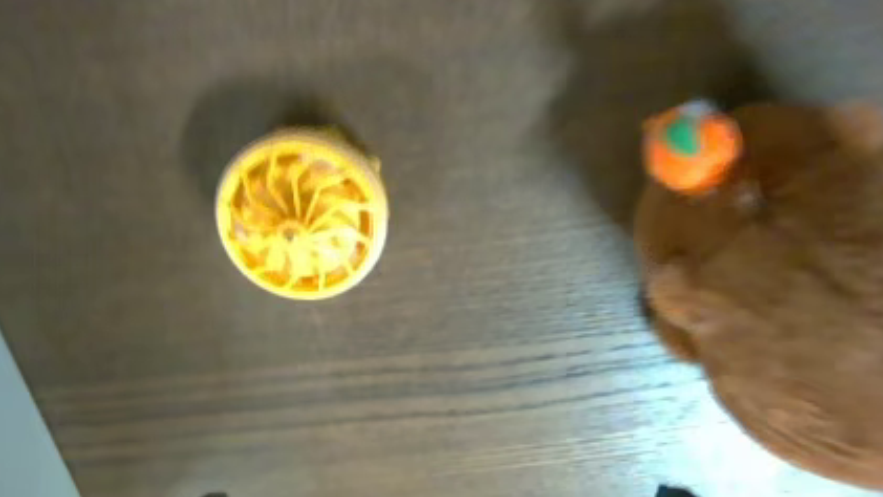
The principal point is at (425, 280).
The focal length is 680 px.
How many mm is the yellow toy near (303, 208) from the camera along each axis? The axes are x right, y down, z forward; give signed x, y, z.
Answer: (-36, -21, 199)
Relative to the camera, where is the brown plush animal? Axes are x right, y down, z forward; units are mm.
Answer: (101, 10, 156)
